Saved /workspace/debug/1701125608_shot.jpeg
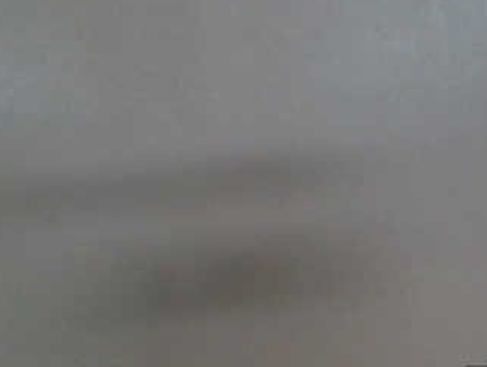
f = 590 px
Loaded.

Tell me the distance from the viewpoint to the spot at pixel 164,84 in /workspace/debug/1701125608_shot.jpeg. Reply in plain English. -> The z-distance from the camera to the spot at pixel 164,84 in /workspace/debug/1701125608_shot.jpeg is 475 mm.
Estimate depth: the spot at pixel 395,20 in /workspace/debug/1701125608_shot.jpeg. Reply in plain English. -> Measured from the camera, the spot at pixel 395,20 in /workspace/debug/1701125608_shot.jpeg is 435 mm away.
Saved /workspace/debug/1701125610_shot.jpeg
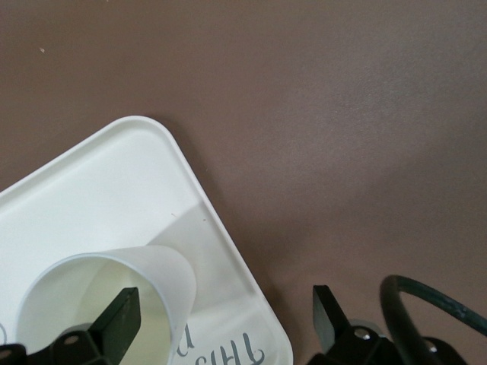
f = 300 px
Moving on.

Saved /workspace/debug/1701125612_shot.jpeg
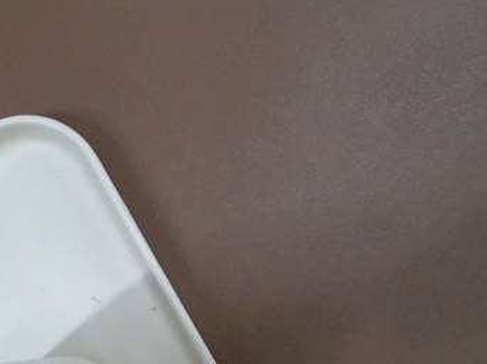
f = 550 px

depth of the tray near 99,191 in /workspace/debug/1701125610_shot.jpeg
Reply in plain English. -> The depth of the tray near 99,191 in /workspace/debug/1701125610_shot.jpeg is 222 mm.
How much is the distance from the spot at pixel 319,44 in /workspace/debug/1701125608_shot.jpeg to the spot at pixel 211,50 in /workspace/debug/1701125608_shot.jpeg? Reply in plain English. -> The distance from the spot at pixel 319,44 in /workspace/debug/1701125608_shot.jpeg to the spot at pixel 211,50 in /workspace/debug/1701125608_shot.jpeg is 84 mm.
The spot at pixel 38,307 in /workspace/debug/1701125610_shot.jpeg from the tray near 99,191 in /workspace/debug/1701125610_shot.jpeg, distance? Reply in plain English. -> Measured in 3D, the distance from the spot at pixel 38,307 in /workspace/debug/1701125610_shot.jpeg to the tray near 99,191 in /workspace/debug/1701125610_shot.jpeg is 96 mm.
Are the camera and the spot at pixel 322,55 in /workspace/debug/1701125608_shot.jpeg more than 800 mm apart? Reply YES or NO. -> NO
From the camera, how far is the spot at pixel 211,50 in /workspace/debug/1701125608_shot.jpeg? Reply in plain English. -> Along the camera's viewing axis, the spot at pixel 211,50 in /workspace/debug/1701125608_shot.jpeg is 464 mm out.
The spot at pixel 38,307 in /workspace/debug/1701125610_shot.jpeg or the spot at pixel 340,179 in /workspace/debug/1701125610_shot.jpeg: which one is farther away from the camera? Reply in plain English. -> Of the spot at pixel 38,307 in /workspace/debug/1701125610_shot.jpeg and the spot at pixel 340,179 in /workspace/debug/1701125610_shot.jpeg, the one sitting further away is the spot at pixel 340,179 in /workspace/debug/1701125610_shot.jpeg.
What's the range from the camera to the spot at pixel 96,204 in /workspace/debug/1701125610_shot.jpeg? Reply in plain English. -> Seen from the camera, the spot at pixel 96,204 in /workspace/debug/1701125610_shot.jpeg lies at a depth of 222 mm.
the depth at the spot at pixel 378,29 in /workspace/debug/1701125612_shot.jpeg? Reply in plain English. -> The photo places the spot at pixel 378,29 in /workspace/debug/1701125612_shot.jpeg at a depth of 224 mm.
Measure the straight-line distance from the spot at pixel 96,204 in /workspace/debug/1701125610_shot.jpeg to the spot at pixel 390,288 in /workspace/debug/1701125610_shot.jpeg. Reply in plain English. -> The straight-line distance between the spot at pixel 96,204 in /workspace/debug/1701125610_shot.jpeg and the spot at pixel 390,288 in /workspace/debug/1701125610_shot.jpeg is 206 mm.
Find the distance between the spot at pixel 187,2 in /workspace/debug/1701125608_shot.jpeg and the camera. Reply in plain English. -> The spot at pixel 187,2 in /workspace/debug/1701125608_shot.jpeg sits 461 mm from the camera.
